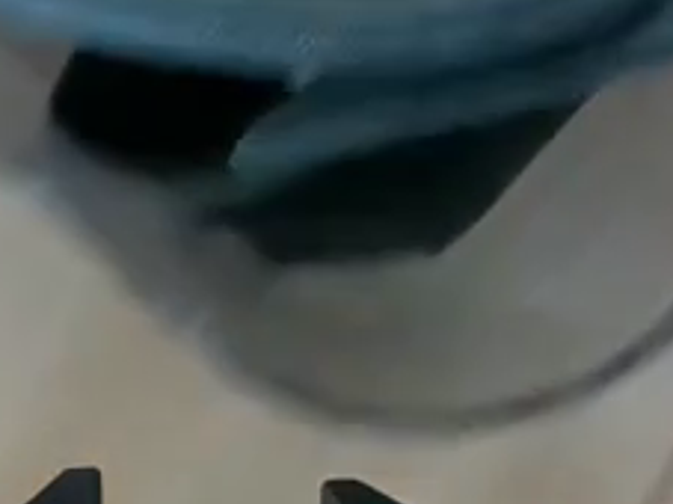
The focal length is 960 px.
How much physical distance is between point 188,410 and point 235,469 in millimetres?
16

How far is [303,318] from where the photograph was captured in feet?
0.64

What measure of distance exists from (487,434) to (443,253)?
3.7cm

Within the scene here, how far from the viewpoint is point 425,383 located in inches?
7.76

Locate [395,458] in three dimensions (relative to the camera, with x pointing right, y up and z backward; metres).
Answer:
(0.011, -0.042, -0.197)

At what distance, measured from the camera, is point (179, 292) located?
19.5 cm

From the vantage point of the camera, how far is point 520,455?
19.8cm

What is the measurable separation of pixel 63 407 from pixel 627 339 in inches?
4.43

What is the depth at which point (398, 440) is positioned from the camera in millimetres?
197

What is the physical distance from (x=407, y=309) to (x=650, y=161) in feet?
0.17

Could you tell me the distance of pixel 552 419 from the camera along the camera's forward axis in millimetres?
199

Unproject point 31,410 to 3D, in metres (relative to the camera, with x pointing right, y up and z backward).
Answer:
(-0.064, -0.033, -0.192)

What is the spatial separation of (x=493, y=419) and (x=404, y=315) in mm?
27

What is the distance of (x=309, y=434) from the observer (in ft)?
0.64

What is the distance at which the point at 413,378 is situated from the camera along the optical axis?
197mm

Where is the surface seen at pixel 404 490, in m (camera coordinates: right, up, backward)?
(0.013, -0.048, -0.197)

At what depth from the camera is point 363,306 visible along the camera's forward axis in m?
0.20
